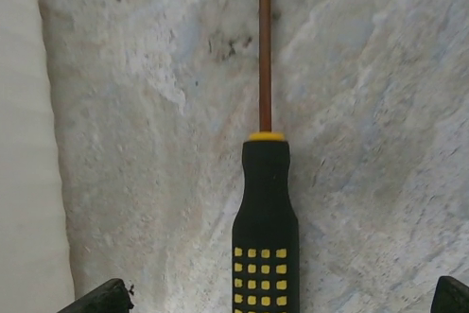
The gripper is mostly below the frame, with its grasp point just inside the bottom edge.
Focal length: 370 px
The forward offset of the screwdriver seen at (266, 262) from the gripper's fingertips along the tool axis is 0.03 m.
